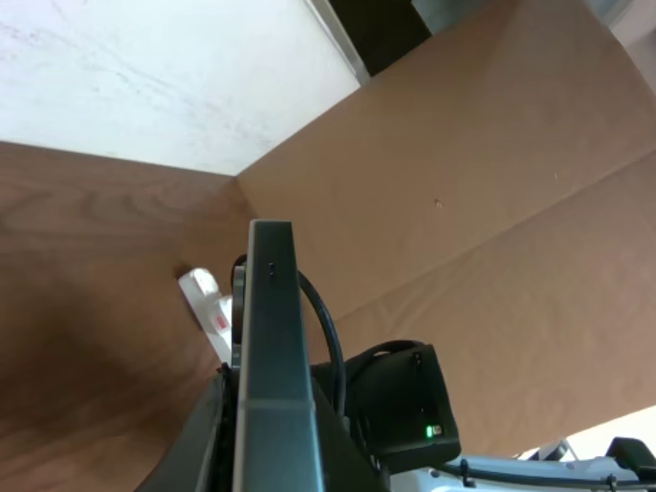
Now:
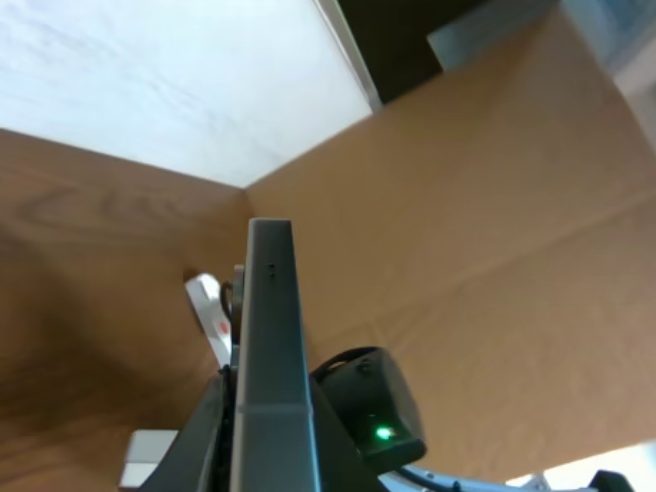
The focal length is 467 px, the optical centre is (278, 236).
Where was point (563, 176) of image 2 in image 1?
[563, 134]
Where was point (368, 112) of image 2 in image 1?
[355, 86]
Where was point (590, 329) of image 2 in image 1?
[602, 291]
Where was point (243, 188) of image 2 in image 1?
[234, 175]
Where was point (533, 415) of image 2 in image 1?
[549, 383]
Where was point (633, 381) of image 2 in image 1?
[650, 340]
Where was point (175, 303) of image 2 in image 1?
[168, 301]
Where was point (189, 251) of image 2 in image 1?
[179, 245]
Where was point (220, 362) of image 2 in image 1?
[221, 358]
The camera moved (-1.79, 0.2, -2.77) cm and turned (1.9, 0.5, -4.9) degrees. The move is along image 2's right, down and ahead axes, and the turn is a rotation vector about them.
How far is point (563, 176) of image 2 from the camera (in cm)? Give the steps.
Same point in image 1: (563, 134)
Lens distortion: small
Corrected for the turn = (563, 134) rotated by (-1.9, -0.5, 4.9) degrees = (563, 175)
Shift in y = 175 - 176 = -1 px, too small to triangulate
Depth by eye ≈ 88.0 cm
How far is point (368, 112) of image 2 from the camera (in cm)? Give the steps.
Same point in image 1: (355, 86)
Lens distortion: small
Corrected for the turn = (355, 86) rotated by (-1.9, -0.5, 4.9) degrees = (362, 110)
Shift in x = 362 - 368 = -6 px, too small to triangulate
Depth by eye ≈ 102.0 cm
